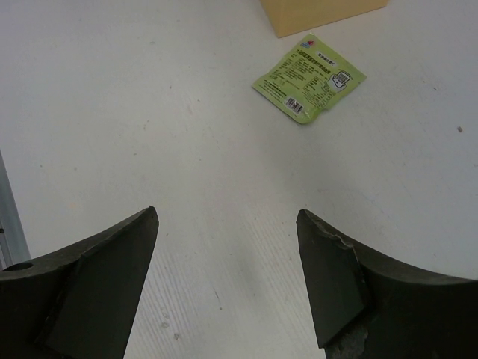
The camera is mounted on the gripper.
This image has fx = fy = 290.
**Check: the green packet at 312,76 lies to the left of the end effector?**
nope

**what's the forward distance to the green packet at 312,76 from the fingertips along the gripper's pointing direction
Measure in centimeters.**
Projected onto the approach axis, the distance from the fingertips to the green packet at 312,76 comes to 22.7 centimeters.

